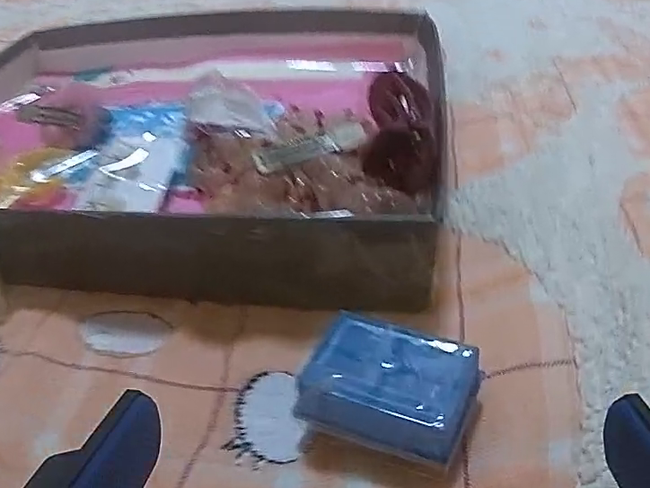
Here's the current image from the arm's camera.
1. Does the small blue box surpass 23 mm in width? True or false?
true
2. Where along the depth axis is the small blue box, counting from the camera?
131 mm
